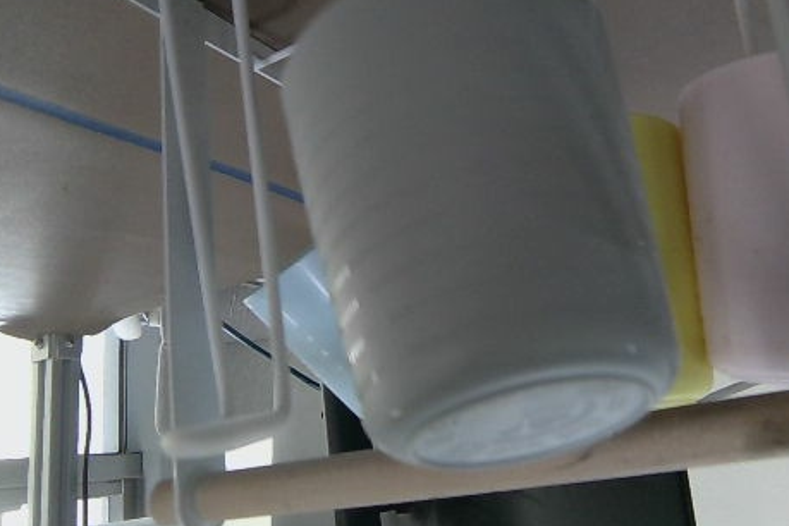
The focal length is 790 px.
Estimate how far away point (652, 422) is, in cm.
17.3
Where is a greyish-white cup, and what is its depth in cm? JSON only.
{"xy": [473, 234], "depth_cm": 11.8}
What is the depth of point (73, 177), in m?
0.420
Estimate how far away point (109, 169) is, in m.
0.416
